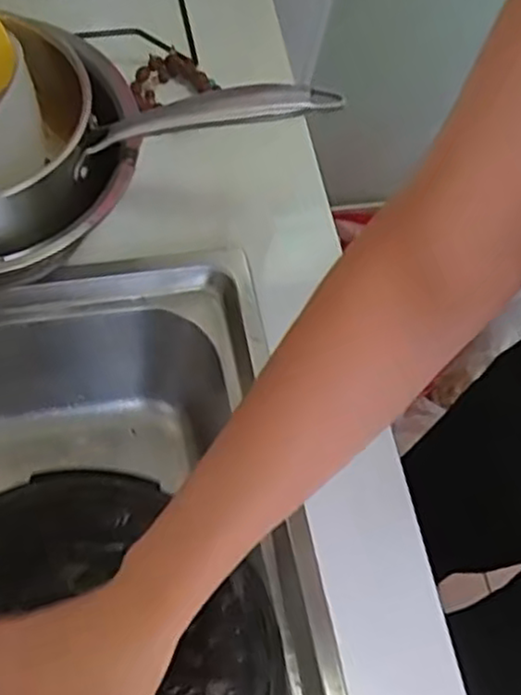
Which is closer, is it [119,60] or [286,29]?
[119,60]

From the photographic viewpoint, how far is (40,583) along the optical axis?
16.86 inches

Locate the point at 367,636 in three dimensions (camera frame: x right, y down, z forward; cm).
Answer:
(7.3, 20.2, 49.4)

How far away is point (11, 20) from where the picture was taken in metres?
0.55

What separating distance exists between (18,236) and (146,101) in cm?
23.0

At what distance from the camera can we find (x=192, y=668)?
1.365ft

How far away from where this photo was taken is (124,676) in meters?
0.33

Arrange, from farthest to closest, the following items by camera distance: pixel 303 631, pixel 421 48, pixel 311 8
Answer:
1. pixel 421 48
2. pixel 311 8
3. pixel 303 631

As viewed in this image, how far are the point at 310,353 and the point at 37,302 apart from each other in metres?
0.30

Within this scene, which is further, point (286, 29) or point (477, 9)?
point (477, 9)

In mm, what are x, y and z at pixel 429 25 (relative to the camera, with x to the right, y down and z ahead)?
(223, -435, 1057)

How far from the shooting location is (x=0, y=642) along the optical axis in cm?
34.7

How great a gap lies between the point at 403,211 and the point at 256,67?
2.329ft

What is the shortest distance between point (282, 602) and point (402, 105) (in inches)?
33.48

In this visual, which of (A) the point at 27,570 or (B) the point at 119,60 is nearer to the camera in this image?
(A) the point at 27,570

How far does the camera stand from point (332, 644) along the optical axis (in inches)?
19.31

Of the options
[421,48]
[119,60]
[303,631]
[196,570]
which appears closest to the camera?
[196,570]

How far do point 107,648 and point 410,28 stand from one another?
0.95 meters

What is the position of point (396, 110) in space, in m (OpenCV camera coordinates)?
(0.195, -0.347, 1.132)

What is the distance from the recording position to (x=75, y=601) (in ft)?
1.22

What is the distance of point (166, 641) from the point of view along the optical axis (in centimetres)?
34.6

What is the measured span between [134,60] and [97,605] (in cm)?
53.0

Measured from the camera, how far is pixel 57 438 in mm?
695
